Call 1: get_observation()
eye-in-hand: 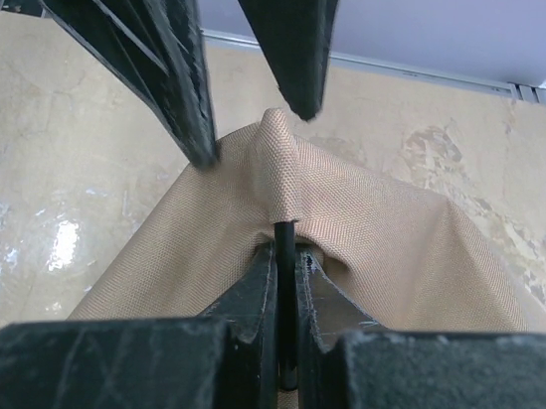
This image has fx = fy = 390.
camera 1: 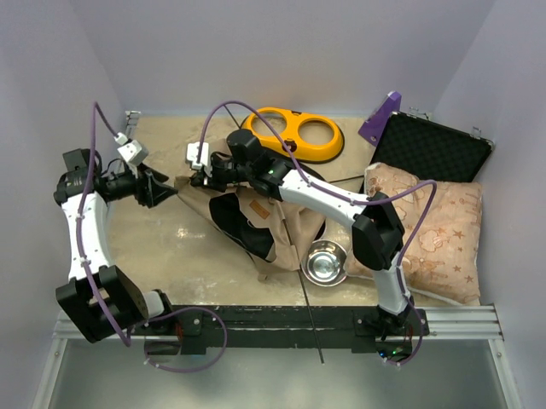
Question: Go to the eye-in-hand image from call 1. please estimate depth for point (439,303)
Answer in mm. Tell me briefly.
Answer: Point (439,303) appears at a camera distance of 162mm.

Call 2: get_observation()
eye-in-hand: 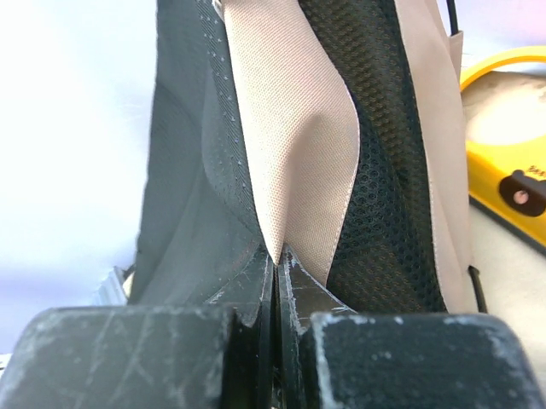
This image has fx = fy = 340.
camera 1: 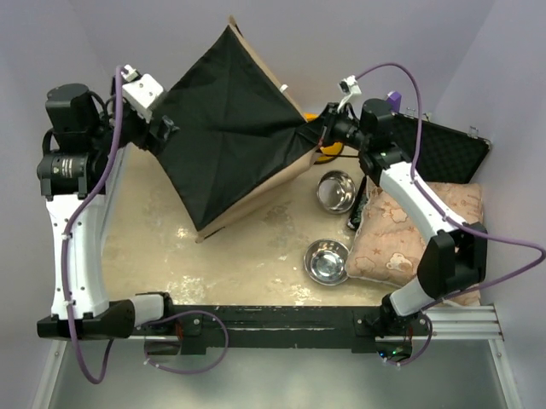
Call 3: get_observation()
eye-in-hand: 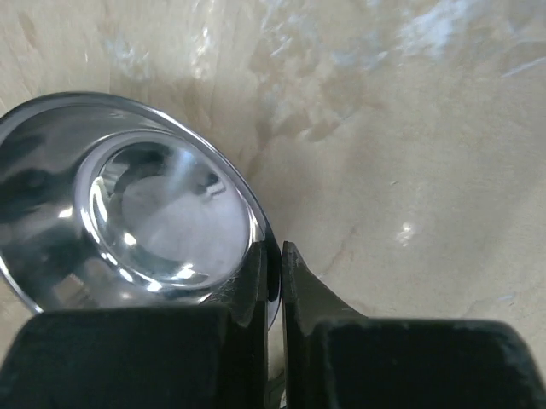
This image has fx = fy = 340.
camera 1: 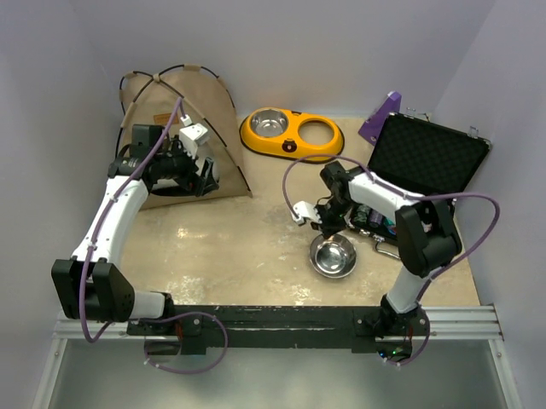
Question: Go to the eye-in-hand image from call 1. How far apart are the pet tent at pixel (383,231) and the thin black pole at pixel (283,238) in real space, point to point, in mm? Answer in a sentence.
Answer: Taking depth into account, the pet tent at pixel (383,231) and the thin black pole at pixel (283,238) are 52mm apart.

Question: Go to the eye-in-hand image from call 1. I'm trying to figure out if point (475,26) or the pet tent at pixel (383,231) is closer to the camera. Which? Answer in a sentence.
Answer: Of point (475,26) and the pet tent at pixel (383,231), the one in front from the camera's view is the pet tent at pixel (383,231).

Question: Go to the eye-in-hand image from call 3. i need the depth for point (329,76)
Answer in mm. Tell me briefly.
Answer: Point (329,76) has a depth from the camera of 141mm.

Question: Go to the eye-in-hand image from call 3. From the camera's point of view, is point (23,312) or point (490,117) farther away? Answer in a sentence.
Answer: Comparing point (490,117) with point (23,312), the object at greater depth is point (23,312).

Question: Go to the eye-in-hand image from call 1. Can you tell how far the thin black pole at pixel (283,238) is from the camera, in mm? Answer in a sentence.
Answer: The camera sees the thin black pole at pixel (283,238) at a depth of 115mm.

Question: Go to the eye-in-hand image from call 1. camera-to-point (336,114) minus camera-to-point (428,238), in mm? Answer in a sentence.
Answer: The distance from the camera to point (336,114) exceeds that to point (428,238) by 293mm.

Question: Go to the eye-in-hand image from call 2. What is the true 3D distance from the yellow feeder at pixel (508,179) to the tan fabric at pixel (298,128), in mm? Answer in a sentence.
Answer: The estimated distance from the tan fabric at pixel (298,128) to the yellow feeder at pixel (508,179) is 323mm.

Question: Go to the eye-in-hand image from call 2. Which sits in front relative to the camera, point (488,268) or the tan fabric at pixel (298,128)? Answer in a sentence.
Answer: Comparing point (488,268) and the tan fabric at pixel (298,128), the smaller distance from the camera belongs to the tan fabric at pixel (298,128).

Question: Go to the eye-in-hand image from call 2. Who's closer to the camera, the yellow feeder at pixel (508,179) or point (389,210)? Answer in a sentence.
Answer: Between point (389,210) and the yellow feeder at pixel (508,179), the nearer to the camera turns out to be point (389,210).

